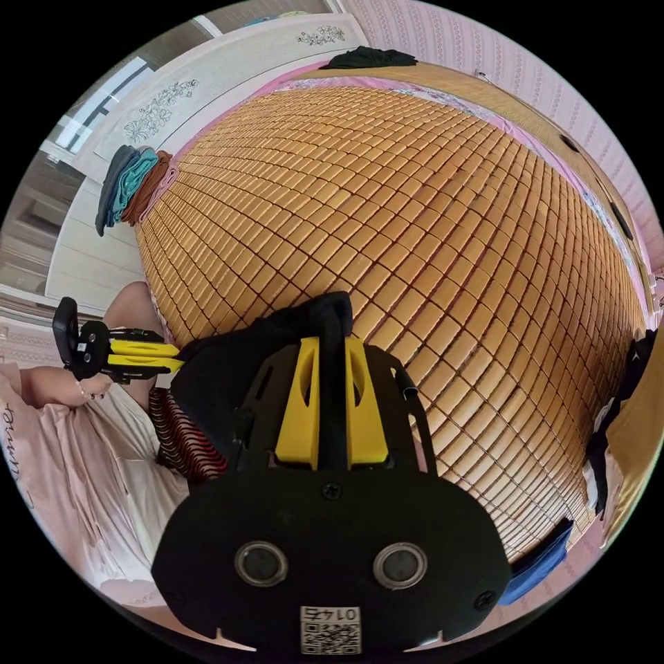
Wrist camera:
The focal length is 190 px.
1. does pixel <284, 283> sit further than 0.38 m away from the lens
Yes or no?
No
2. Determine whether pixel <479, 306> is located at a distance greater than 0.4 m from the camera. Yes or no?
No
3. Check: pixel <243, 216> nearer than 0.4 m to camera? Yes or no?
Yes
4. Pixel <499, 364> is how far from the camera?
Approximately 0.168 m
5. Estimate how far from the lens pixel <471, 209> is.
Approximately 0.192 m
